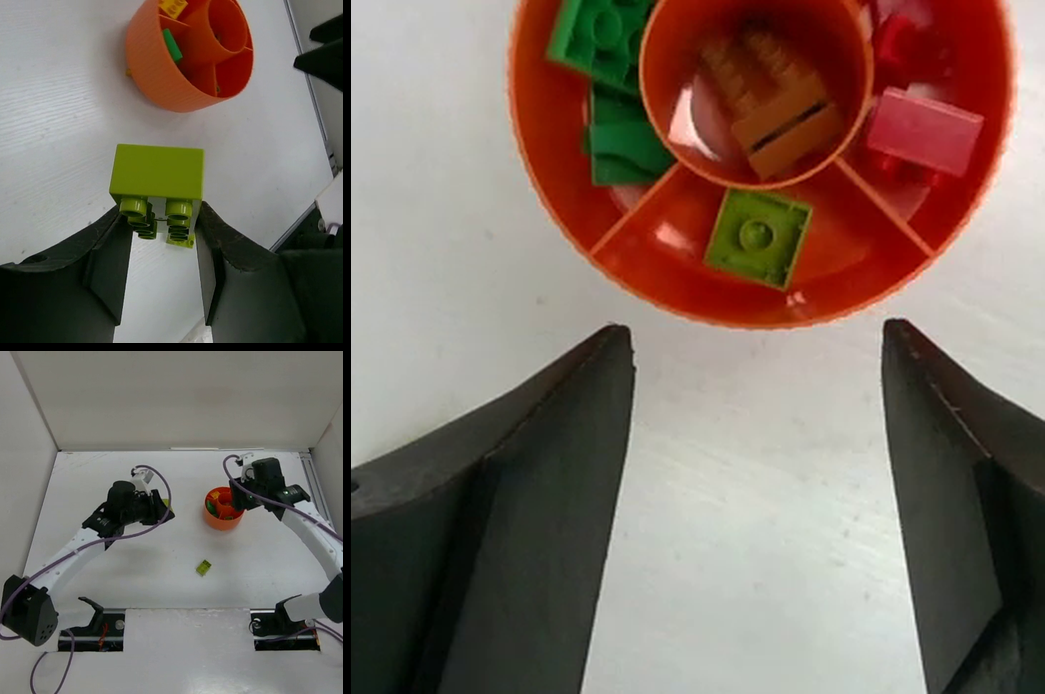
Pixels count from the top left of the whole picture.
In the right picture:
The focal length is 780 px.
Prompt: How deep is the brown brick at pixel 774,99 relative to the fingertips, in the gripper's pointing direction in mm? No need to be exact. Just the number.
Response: 103

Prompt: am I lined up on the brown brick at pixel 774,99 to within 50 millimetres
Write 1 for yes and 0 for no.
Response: 1

